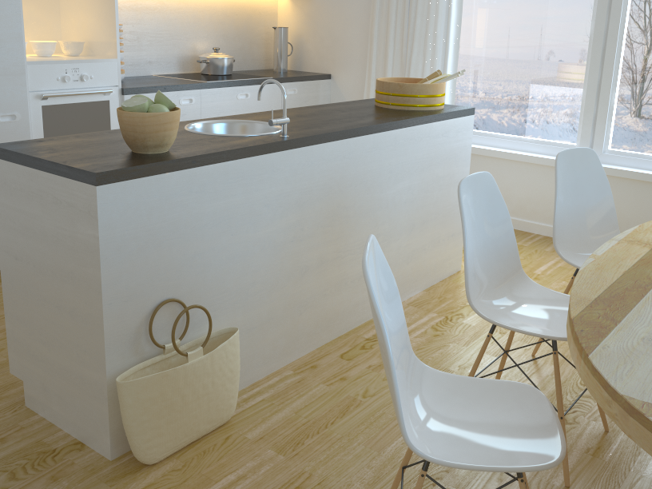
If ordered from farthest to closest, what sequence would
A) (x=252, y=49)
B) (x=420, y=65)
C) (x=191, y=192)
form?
(x=252, y=49) → (x=420, y=65) → (x=191, y=192)

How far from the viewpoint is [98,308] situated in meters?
2.18

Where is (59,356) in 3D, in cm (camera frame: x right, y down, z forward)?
(-89, 37, 240)

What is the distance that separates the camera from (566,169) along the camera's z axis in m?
2.98

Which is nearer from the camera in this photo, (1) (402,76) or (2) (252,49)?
(1) (402,76)

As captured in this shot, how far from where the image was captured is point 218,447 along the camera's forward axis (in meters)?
2.42

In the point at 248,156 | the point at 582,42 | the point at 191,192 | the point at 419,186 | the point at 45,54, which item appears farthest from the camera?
the point at 582,42

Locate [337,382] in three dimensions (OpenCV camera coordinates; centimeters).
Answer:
(5, 55, 286)

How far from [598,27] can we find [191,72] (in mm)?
2885

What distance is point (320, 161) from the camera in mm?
2857

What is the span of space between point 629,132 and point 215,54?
2.91 m

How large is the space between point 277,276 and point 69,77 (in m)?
1.93

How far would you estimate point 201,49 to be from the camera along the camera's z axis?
17.4 feet

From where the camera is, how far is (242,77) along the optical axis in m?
5.08

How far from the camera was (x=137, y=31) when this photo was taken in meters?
4.82

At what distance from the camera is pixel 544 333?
223 centimetres

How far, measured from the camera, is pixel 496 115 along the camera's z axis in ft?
16.3

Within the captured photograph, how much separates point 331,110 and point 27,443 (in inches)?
78.9

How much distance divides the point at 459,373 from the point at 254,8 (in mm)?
3800

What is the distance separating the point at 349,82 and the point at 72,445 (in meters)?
3.85

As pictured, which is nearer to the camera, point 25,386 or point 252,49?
point 25,386

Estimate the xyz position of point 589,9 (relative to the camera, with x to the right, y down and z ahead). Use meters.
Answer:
(1.68, -1.50, 4.40)
